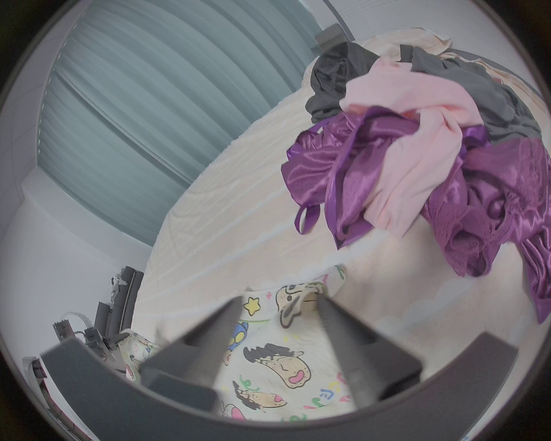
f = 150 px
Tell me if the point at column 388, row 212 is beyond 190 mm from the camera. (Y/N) N.
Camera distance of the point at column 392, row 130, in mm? About 90 mm from the camera.
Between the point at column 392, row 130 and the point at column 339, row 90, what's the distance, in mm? The distance is about 227 mm.
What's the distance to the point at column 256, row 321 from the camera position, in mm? Around 155 mm.
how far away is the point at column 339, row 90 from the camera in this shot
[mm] It's 220 mm away.
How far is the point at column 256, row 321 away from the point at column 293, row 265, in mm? Just about 81 mm.
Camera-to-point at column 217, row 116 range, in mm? Roughly 990 mm from the viewpoint.
